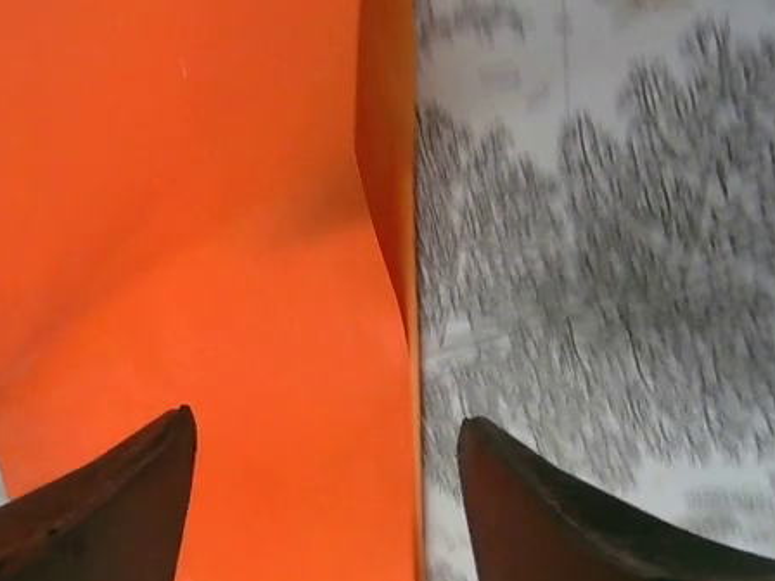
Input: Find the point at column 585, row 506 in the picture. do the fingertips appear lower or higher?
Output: higher
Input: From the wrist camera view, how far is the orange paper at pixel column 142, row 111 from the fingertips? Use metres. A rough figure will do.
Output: 0.13
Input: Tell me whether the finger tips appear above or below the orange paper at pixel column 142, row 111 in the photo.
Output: below
